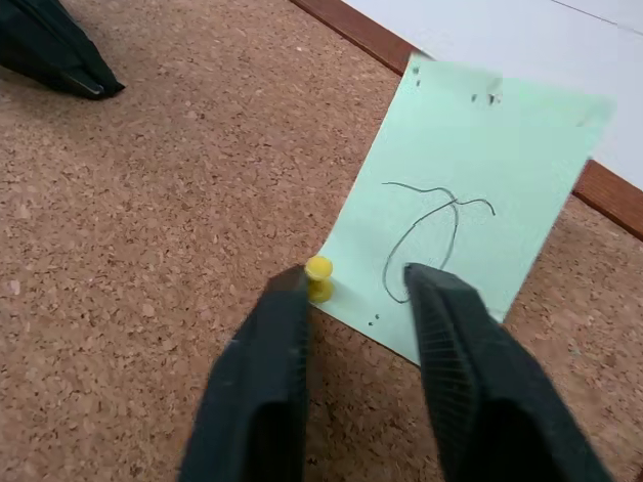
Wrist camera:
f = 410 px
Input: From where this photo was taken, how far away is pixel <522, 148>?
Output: 10.3 cm
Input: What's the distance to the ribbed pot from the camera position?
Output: No ribbed pot in view, so I can't say.
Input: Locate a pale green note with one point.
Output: <475, 170>
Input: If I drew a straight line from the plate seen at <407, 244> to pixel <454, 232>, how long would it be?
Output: I don't see the plate anywhere in the frame.
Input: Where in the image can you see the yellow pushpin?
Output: <317, 279>
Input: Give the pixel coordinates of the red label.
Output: I can't spot any red label.
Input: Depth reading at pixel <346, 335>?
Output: 10.1 cm
